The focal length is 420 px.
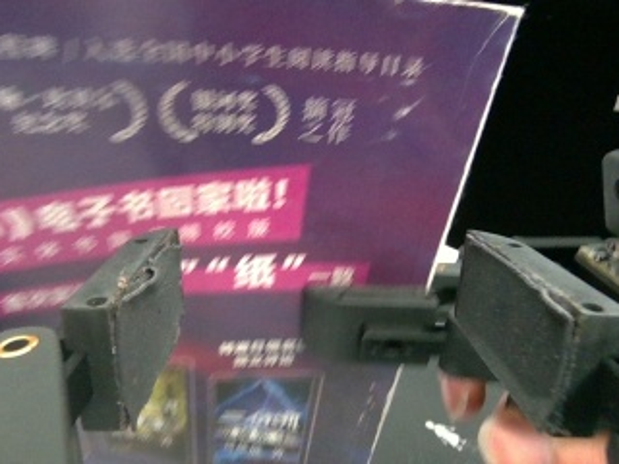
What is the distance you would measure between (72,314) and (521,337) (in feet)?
0.30

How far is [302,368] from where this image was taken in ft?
0.64

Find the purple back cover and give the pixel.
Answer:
(159, 145)

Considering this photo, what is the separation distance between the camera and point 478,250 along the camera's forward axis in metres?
0.11

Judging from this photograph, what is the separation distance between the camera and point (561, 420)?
84mm

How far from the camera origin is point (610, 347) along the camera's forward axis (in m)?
0.08

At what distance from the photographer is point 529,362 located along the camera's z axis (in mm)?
91

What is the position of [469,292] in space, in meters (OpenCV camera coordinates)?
(0.044, 0.017, 0.119)

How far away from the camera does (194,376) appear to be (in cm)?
18.4

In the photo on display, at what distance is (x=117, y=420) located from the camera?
0.262 feet

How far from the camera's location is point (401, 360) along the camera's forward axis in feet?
0.57

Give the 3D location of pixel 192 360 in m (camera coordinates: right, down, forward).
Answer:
(-0.051, 0.056, 0.180)
